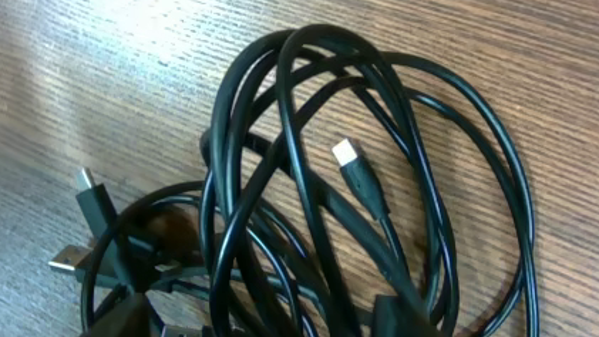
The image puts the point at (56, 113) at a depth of 7.3 inches.
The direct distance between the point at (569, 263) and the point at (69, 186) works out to 7.2 inches.
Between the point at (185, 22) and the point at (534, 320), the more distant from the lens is the point at (185, 22).
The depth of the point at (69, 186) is 7.3 inches.
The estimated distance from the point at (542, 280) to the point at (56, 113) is 7.5 inches.
